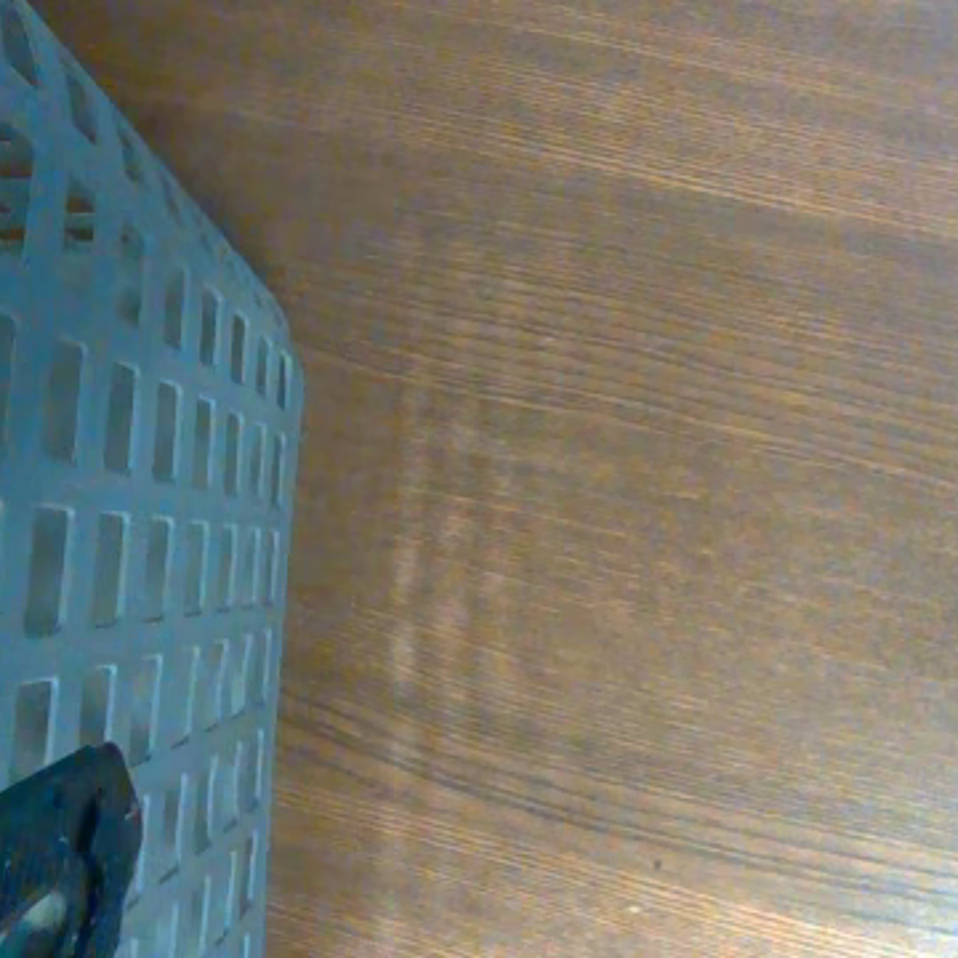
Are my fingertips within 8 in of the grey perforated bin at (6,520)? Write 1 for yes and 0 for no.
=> 1
